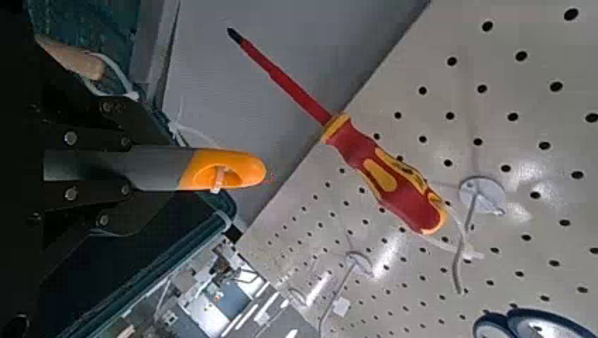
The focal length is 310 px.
Input: Find the distance between the screwdriver at <370, 166> and the camera.
Output: The camera is 19.9 cm from the screwdriver at <370, 166>.
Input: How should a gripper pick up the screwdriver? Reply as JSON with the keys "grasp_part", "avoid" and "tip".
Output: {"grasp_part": "the thick handle", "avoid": "the pointed end of the shaft", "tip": "Close firmly around the handle, and watch for the nearby hook and tie when pulling it away."}
Input: Find the distance between the point at <375, 131> and the camera.
Output: The camera is 27.8 cm from the point at <375, 131>.
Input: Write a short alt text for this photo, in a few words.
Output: Red and yellow screwdriver by a pegboard
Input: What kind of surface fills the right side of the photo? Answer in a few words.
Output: A pale pegboard with round holes
